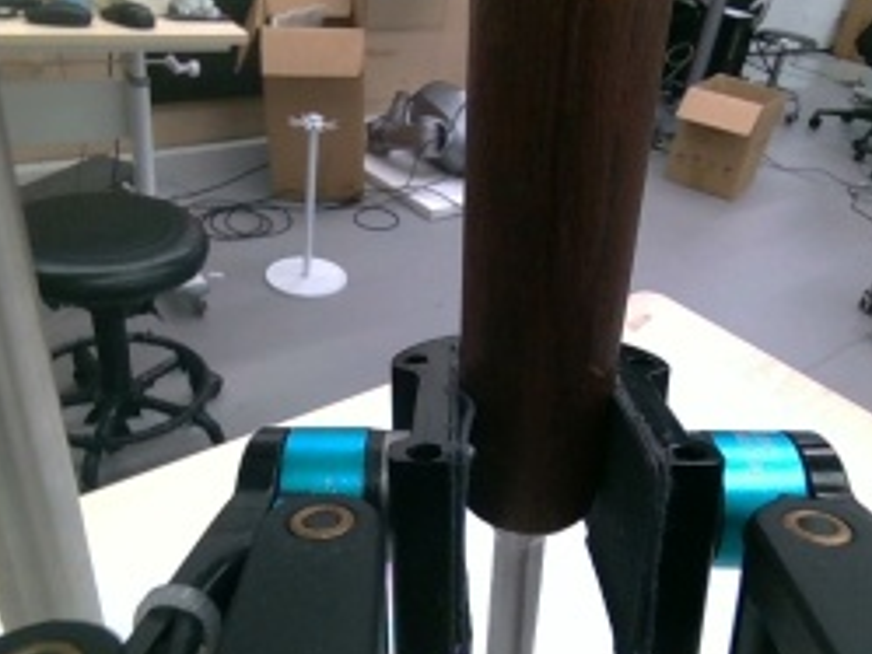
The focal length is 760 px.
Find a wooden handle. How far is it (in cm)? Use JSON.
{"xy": [569, 5], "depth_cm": 7.1}
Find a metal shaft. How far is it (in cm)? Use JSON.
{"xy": [516, 550], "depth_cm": 10.6}
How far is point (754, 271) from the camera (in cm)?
244.9
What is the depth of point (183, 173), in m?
2.44
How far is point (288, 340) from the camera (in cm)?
175.1
